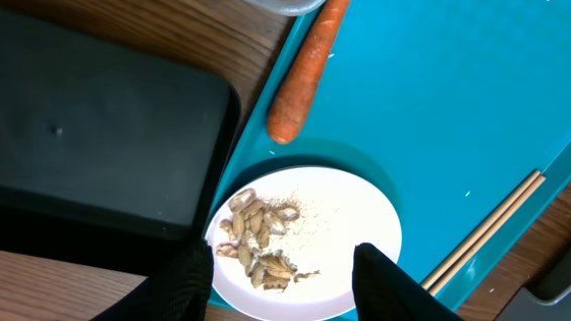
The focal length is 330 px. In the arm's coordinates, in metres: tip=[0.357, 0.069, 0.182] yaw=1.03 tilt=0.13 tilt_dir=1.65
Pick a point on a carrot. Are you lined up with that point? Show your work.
Carrot: at (295, 97)
Going straight down, the gripper lands at: (260, 98)
Offset right in the image ≈ 0.026 m
Offset up in the image ≈ 0.004 m
Image right, in the arm's axes = (cos(yaw), sin(yaw)) = (cos(1.03), sin(1.03)) = (0.515, 0.857)
Image up, in the arm's axes = (-sin(yaw), cos(yaw)) = (-0.857, 0.515)
Move = offset right · image right + offset up · image up = 0.026 · (0.515, 0.857) + 0.004 · (-0.857, 0.515) = (0.010, 0.024) m
Goal = tip + move = (0.357, 0.069) + (0.010, 0.024) = (0.367, 0.093) m
Length of the move = √(0.010² + 0.024²) = 0.026 m
Lined up (within 0.02 m)? 0.026 ≥ 0.02, so no
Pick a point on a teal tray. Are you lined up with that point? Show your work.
Teal tray: at (462, 96)
Going straight down, the gripper lands at: (260, 98)
Offset right in the image ≈ 0.173 m
Offset up in the image ≈ -0.004 m
Image right, in the arm's axes = (cos(yaw), sin(yaw)) = (cos(1.03), sin(1.03)) = (0.515, 0.857)
Image up, in the arm's axes = (-sin(yaw), cos(yaw)) = (-0.857, 0.515)
Move = offset right · image right + offset up · image up = 0.173 · (0.515, 0.857) + (-0.004) · (-0.857, 0.515) = (0.093, 0.146) m
Goal = tip + move = (0.357, 0.069) + (0.093, 0.146) = (0.450, 0.215) m
Length of the move = √(0.093² + 0.146²) = 0.173 m
Lined up (within 0.02 m)? 0.173 ≥ 0.02, so no
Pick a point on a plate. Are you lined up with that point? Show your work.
Plate: at (349, 217)
Going straight down, the gripper lands at: (260, 98)
Offset right in the image ≈ 0.081 m
Offset up in the image ≈ -0.118 m
Image right, in the arm's axes = (cos(yaw), sin(yaw)) = (cos(1.03), sin(1.03)) = (0.515, 0.857)
Image up, in the arm's axes = (-sin(yaw), cos(yaw)) = (-0.857, 0.515)
Move = offset right · image right + offset up · image up = 0.081 · (0.515, 0.857) + (-0.118) · (-0.857, 0.515) = (0.143, 0.009) m
Goal = tip + move = (0.357, 0.069) + (0.143, 0.009) = (0.500, 0.078) m
Length of the move = √(0.143² + 0.009²) = 0.143 m
Lined up (within 0.02 m)? 0.143 ≥ 0.02, so no
